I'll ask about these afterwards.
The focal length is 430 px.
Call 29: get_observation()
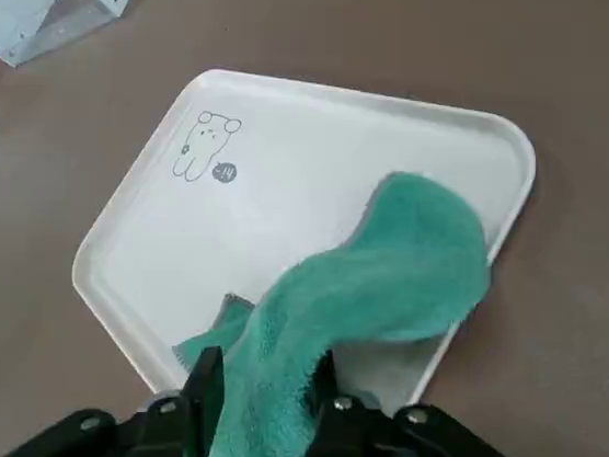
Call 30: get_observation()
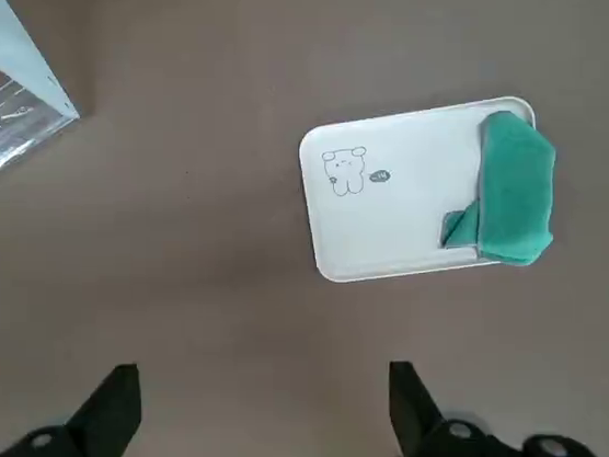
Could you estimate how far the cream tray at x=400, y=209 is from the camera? Around 59.4 cm.
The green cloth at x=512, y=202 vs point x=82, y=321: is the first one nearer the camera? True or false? True.
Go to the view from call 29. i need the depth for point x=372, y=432 Around 10.2 cm.
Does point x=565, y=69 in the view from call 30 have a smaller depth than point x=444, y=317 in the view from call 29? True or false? False.
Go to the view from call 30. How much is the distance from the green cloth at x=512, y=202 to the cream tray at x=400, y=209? Around 14.2 cm.
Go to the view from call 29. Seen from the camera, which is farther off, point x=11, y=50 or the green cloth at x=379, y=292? Point x=11, y=50.
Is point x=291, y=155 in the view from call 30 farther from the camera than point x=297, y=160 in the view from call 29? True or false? True.
